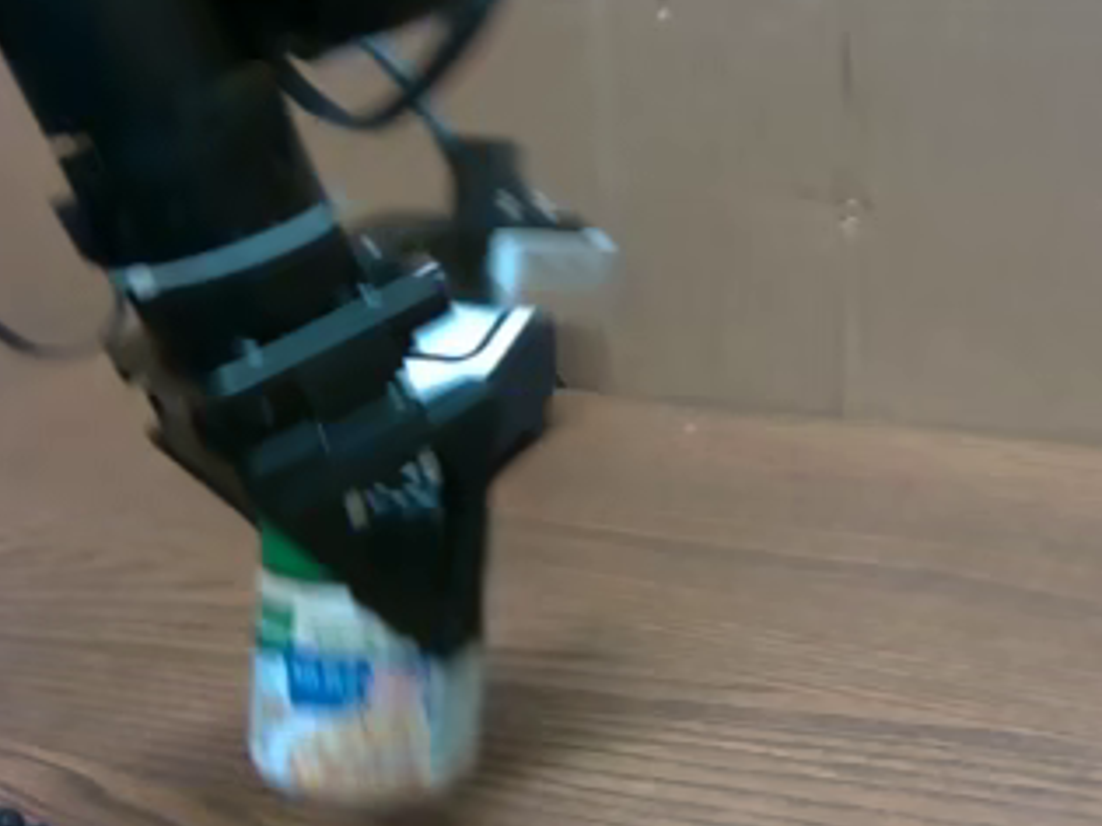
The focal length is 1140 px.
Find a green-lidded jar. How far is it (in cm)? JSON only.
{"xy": [362, 705], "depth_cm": 30.7}
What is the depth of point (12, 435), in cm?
69.1
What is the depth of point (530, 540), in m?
0.537
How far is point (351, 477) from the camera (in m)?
0.265
